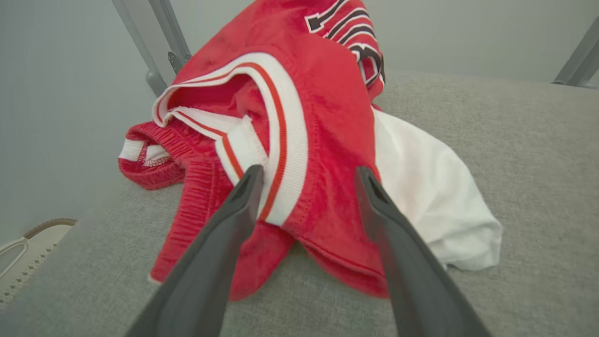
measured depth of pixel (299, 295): 12.4 centimeters
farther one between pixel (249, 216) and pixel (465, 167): Pixel (465, 167)
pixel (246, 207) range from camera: 8.1 centimeters
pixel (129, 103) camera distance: 57.6 centimeters
